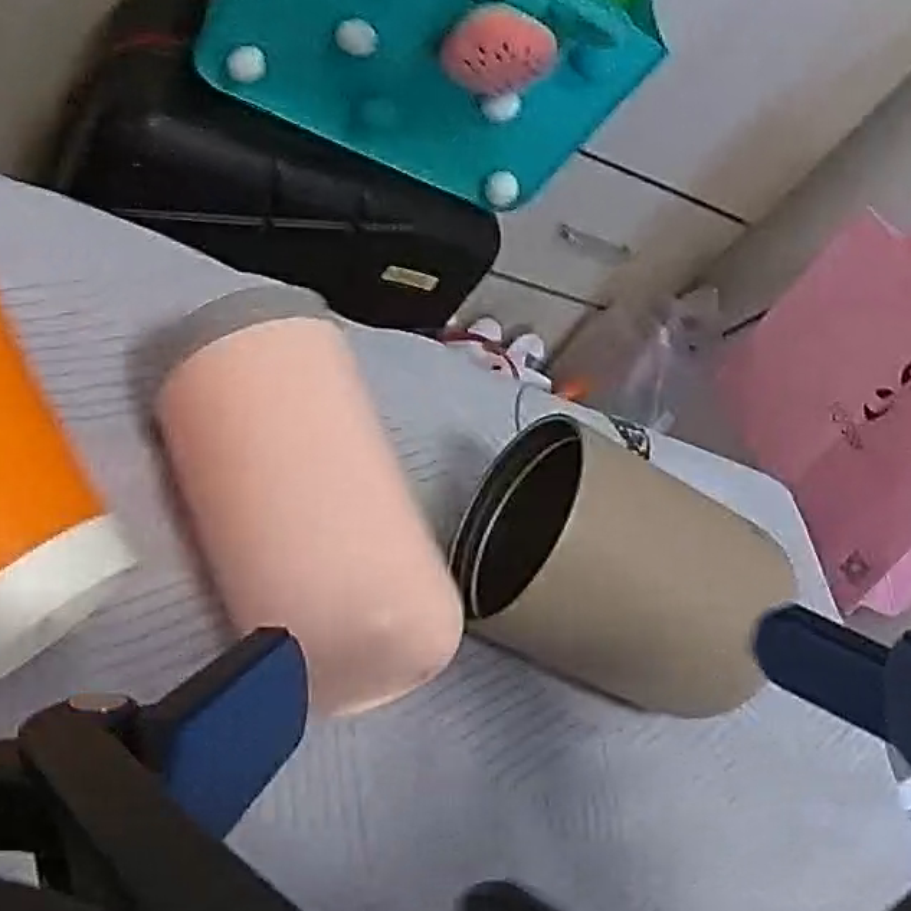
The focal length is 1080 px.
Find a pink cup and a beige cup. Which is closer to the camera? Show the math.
Pink cup: pixel (305, 521), depth ≈ 26.8 cm
Beige cup: pixel (593, 567), depth ≈ 31.6 cm
Comparison: 26.8 < 31.6
Answer: pink cup
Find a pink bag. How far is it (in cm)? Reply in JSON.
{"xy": [890, 384], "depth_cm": 97.2}
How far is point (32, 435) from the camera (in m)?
0.21
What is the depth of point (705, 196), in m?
1.20
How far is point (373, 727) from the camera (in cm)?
30.0
